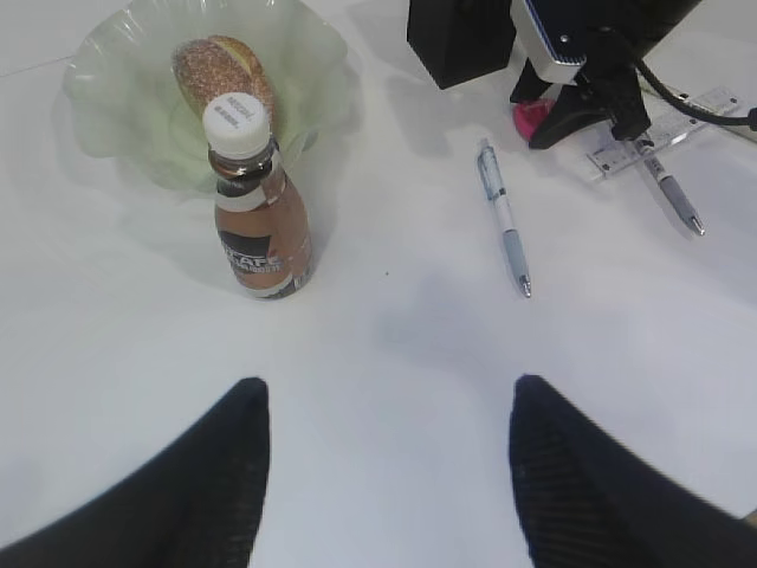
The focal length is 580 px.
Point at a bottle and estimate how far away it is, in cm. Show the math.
Pixel: (261, 218)
Endpoints: (215, 210), (290, 182)
Apparent size = √((290 - 215)² + (210 - 182)²) = 80 px
True size ≈ 4.6 cm
Distance from the camera = focal length · true size / apparent size = 580 · 4.6 / 80 = 33.4 cm
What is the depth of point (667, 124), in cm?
51.7
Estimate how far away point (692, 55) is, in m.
0.562
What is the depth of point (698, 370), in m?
0.409
